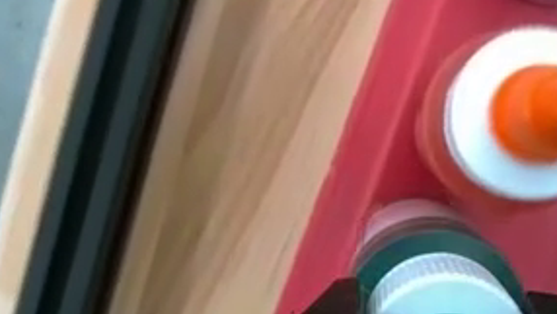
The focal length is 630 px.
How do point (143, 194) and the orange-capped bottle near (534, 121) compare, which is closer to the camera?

the orange-capped bottle near (534, 121)

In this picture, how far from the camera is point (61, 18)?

8.3 in

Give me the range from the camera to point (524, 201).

3.9 in

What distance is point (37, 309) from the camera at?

7.7 in

